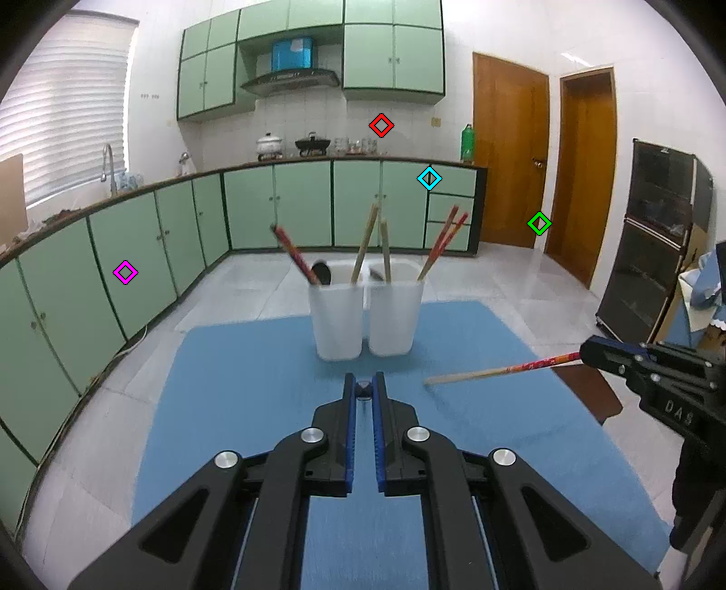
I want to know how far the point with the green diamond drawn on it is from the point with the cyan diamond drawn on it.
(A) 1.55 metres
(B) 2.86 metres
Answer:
(A) 1.55 metres
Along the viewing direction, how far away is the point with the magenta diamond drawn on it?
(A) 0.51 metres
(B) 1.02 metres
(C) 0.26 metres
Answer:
(B) 1.02 metres
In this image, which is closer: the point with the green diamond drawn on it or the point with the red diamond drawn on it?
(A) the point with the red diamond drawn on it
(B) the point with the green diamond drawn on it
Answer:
(A) the point with the red diamond drawn on it
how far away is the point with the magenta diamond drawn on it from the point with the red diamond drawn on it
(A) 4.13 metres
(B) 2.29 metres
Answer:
(B) 2.29 metres
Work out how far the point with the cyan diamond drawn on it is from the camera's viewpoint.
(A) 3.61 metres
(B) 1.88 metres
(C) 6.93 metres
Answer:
(B) 1.88 metres
